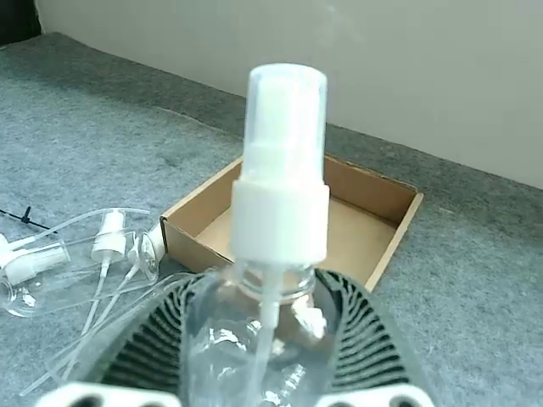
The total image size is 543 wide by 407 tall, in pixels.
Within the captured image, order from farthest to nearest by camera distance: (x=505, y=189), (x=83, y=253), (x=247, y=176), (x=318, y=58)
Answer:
(x=318, y=58), (x=505, y=189), (x=83, y=253), (x=247, y=176)

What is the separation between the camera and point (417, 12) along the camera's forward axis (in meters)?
0.382

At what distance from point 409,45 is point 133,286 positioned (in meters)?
0.353

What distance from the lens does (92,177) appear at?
1.228 feet

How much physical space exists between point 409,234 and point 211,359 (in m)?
0.284

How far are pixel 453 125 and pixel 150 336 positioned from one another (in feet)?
1.375

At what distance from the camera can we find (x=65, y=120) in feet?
1.475

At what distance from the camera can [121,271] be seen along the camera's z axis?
290 mm

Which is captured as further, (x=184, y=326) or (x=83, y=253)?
(x=83, y=253)

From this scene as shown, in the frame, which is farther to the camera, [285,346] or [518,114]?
[518,114]

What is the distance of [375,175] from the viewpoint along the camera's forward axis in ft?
1.141

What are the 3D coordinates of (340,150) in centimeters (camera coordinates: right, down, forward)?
(6.9, -6.2, 44.5)

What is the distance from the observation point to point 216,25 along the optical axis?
0.497 m

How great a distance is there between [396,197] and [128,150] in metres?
0.282

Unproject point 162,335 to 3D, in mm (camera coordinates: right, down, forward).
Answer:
(-28, 31, 90)

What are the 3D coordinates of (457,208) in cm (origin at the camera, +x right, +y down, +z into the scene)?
(17.5, 0.4, 38.0)

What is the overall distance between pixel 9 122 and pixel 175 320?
0.463 m

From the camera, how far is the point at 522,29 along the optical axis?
34.9cm

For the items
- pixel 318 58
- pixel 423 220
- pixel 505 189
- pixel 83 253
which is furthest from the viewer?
pixel 318 58

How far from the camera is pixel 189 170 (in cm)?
39.5

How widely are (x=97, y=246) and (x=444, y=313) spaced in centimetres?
26.1

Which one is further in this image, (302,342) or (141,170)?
(141,170)

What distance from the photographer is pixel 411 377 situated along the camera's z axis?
7.9 centimetres
